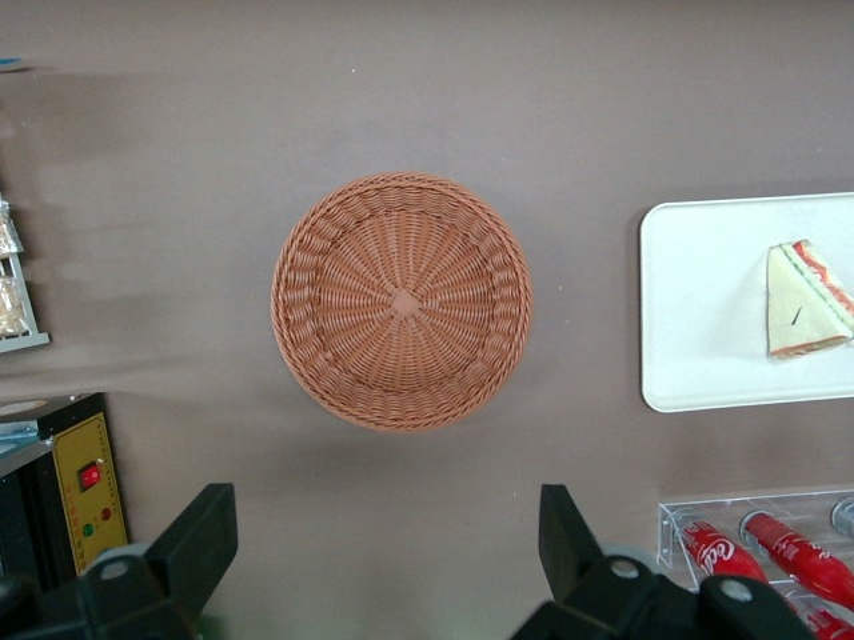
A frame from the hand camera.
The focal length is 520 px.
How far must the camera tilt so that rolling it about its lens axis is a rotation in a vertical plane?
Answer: 83°.
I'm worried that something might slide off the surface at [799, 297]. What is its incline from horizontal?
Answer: 81°.
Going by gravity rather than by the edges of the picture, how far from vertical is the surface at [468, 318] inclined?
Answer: 87°.
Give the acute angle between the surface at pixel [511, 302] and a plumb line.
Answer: 34°.
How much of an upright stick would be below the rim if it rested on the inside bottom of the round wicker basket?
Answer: 2 inches.
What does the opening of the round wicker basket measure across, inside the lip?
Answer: 11 inches.
